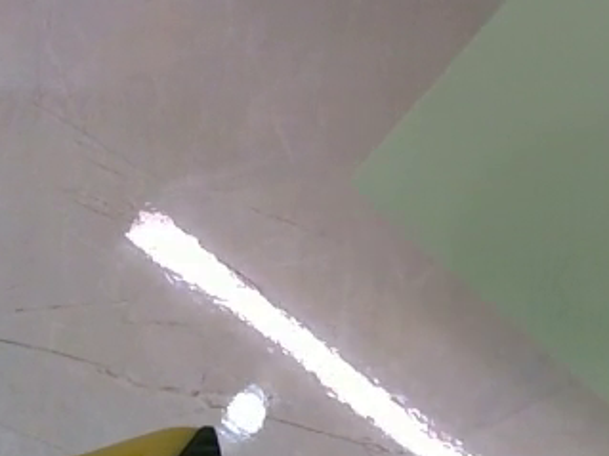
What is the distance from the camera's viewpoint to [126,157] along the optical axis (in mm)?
192

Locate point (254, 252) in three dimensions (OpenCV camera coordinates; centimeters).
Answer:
(-1.1, 0.6, 18.1)

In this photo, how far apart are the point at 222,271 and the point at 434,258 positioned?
0.170 feet

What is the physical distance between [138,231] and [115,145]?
0.022m

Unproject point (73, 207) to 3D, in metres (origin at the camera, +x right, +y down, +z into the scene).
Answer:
(-0.057, -0.006, 0.199)

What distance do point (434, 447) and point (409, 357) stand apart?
2.1 centimetres

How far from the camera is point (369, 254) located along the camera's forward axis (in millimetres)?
171

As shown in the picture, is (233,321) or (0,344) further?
(0,344)

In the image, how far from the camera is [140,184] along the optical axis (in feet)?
0.628

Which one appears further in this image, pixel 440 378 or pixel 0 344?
pixel 0 344

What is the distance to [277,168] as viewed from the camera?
17.8cm

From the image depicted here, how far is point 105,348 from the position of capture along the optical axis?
198 millimetres

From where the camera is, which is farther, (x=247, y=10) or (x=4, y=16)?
(x=4, y=16)

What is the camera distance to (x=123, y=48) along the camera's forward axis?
191 mm

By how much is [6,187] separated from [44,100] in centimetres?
2.5

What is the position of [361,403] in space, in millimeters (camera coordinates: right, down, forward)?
(14, 40, 174)

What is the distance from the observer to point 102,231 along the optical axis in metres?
0.196

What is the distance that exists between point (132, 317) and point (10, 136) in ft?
0.189

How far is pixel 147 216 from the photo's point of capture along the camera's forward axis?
191 mm

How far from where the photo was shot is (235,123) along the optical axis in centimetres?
18.1
